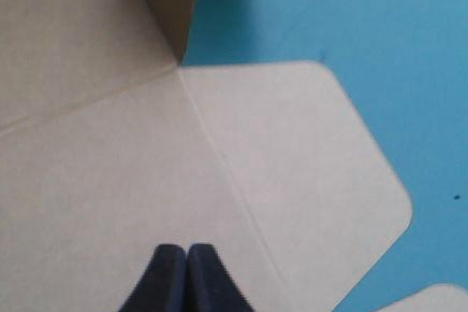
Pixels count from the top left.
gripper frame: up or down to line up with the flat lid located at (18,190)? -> down
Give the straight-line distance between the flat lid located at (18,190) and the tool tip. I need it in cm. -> 22.3 centimeters
